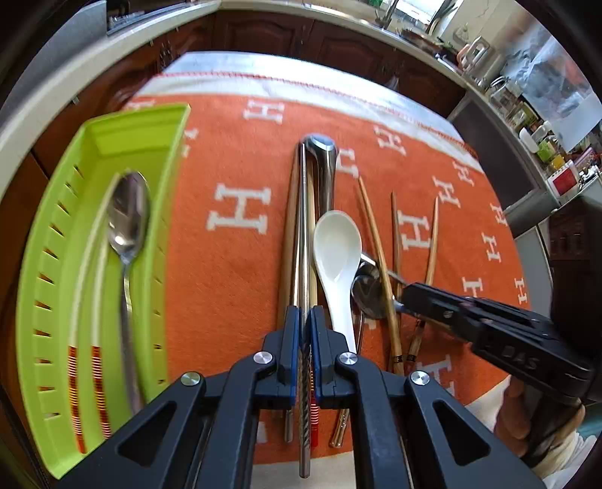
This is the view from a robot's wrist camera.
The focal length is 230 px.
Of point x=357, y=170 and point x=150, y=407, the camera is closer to point x=150, y=407.
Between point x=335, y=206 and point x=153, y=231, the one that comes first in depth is point x=153, y=231.
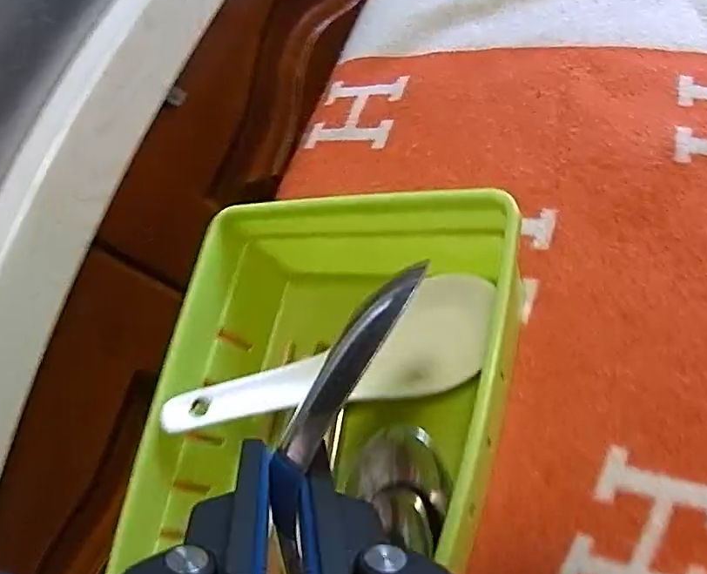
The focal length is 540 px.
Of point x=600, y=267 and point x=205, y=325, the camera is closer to point x=600, y=267.
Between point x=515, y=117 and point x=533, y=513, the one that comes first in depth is point x=533, y=513.
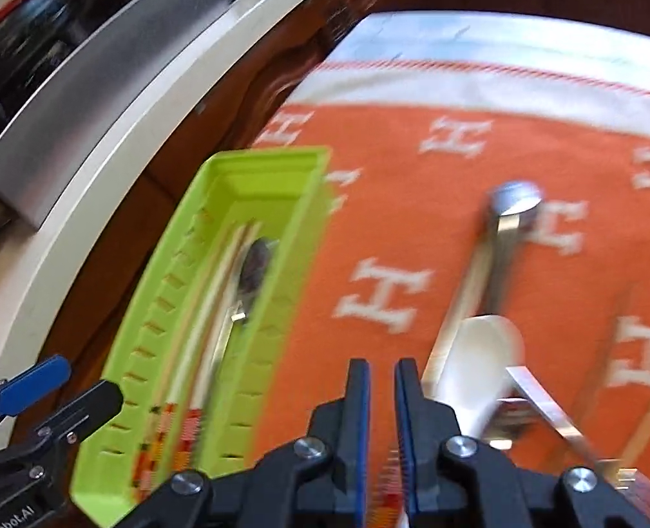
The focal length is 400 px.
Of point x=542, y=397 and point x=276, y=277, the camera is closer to point x=542, y=397.
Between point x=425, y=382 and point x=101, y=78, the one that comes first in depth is point x=425, y=382.
